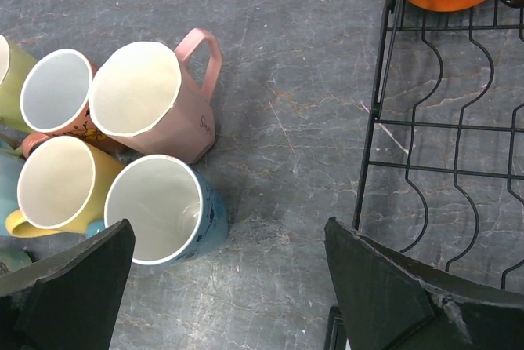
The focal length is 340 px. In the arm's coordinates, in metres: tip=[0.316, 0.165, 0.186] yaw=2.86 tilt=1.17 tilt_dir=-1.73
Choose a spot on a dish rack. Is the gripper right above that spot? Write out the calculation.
Dish rack: at (460, 204)
Where the gripper would land: (286, 255)
Gap right in the picture ≈ 0.146 m
Gap up in the picture ≈ 0.038 m
Picture right, in the arm's axes = (cos(yaw), sin(yaw)) = (cos(2.86), sin(2.86)) = (-0.961, 0.278)
Picture up, in the arm's axes = (-sin(yaw), cos(yaw)) = (-0.278, -0.961)
Move = gap right × picture right + gap up × picture up = 0.146 × (-0.961, 0.278) + 0.038 × (-0.278, -0.961) = (-0.151, 0.004) m
Goal = tip + move = (0.316, 0.165) + (-0.151, 0.004) = (0.165, 0.169) m
Length of the move = √((-0.151)² + 0.004²) = 0.151 m
Lined up (within 0.02 m)? 0.151 ≥ 0.02, so no
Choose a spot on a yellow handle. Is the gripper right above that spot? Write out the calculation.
Yellow handle: at (22, 231)
Where the gripper would land: (286, 255)
Gap right in the picture ≈ -0.231 m
Gap up in the picture ≈ 0.023 m
Picture right, in the arm's axes = (cos(yaw), sin(yaw)) = (cos(2.86), sin(2.86)) = (-0.961, 0.278)
Picture up, in the arm's axes = (-sin(yaw), cos(yaw)) = (-0.278, -0.961)
Move = gap right × picture right + gap up × picture up = -0.231 × (-0.961, 0.278) + 0.023 × (-0.278, -0.961) = (0.216, -0.086) m
Goal = tip + move = (0.316, 0.165) + (0.216, -0.086) = (0.532, 0.079) m
Length of the move = √(0.216² + (-0.086)²) = 0.232 m
Lined up (within 0.02 m)? 0.232 ≥ 0.02, so no
